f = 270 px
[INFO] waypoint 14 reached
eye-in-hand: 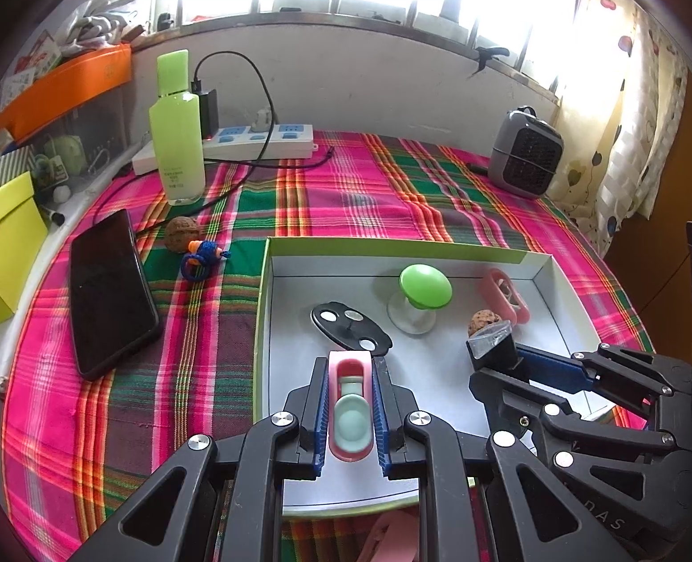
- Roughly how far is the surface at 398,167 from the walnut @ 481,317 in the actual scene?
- 254 mm.
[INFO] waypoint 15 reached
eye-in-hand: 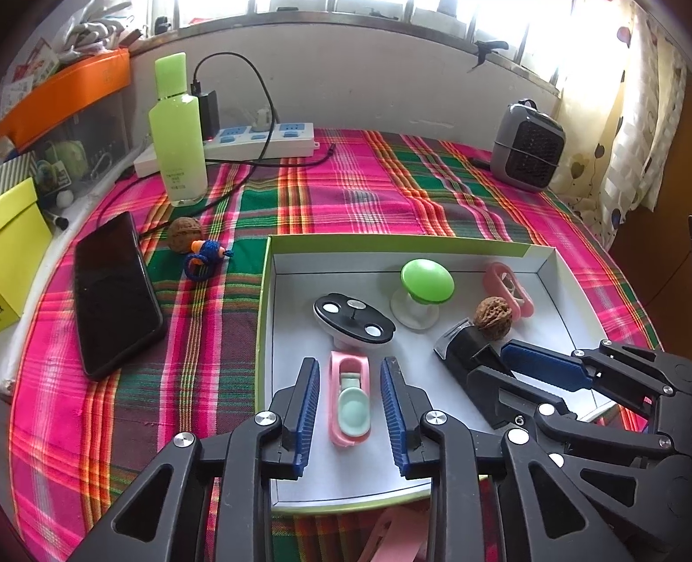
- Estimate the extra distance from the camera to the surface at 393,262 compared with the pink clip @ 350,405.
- 77 mm.
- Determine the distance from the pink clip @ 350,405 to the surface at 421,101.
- 556 mm.
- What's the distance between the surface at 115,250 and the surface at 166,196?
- 103 mm.
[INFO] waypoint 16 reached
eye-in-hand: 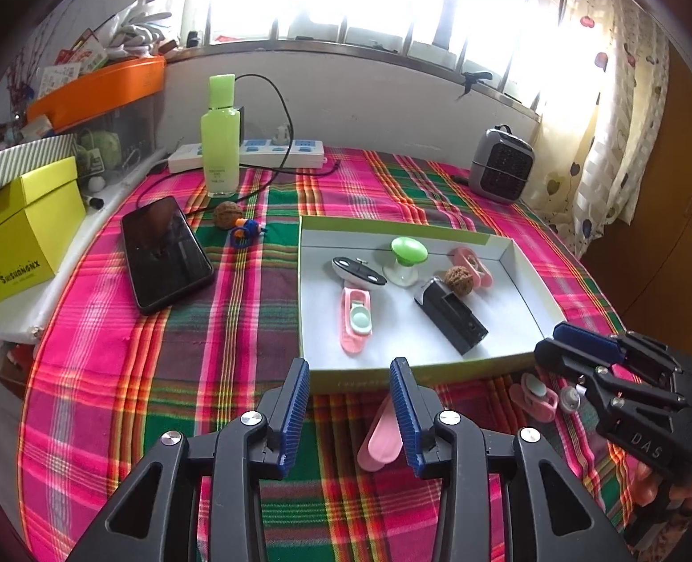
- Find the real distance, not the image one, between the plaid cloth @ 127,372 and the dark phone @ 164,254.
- 114 mm.
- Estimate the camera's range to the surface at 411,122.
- 545 mm.
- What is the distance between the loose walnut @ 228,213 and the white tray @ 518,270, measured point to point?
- 316 mm.
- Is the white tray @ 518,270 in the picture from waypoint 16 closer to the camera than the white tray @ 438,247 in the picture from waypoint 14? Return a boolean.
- False
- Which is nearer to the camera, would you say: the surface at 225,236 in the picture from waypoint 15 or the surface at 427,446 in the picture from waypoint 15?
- The surface at 427,446 in the picture from waypoint 15.
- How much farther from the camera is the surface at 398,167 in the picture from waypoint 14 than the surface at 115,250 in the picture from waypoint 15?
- 167 mm.
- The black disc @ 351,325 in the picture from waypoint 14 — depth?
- 143 mm.
